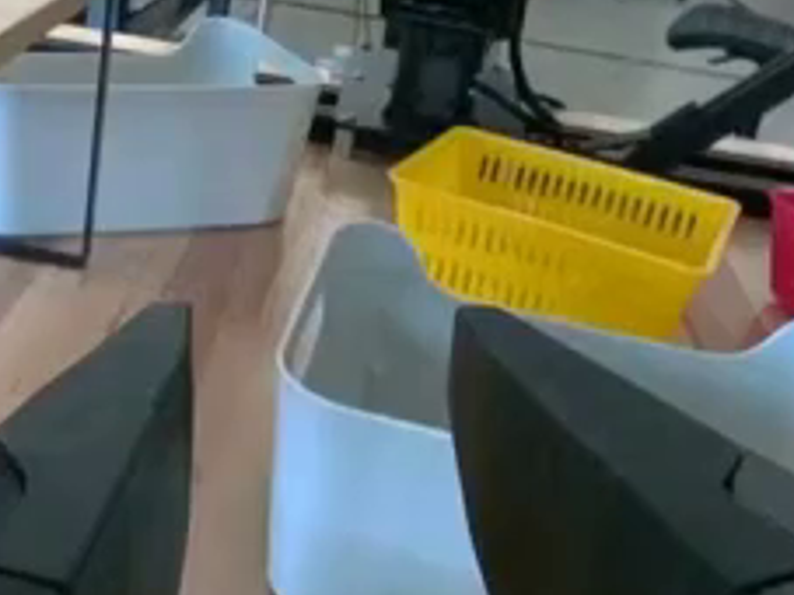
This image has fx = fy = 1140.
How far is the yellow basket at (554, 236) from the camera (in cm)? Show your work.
Real span ≈ 14.5 cm
Opposite edges: (397, 195), (709, 275)
Apparent span = √((709 - 397)² + (275 - 195)²) = 322 px
Distance from the camera = focal length · real span / apparent span = 1140 · 14.5 / 322 = 51.3 cm
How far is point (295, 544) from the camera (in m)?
0.335
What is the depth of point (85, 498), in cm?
6.7
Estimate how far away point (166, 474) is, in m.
0.083
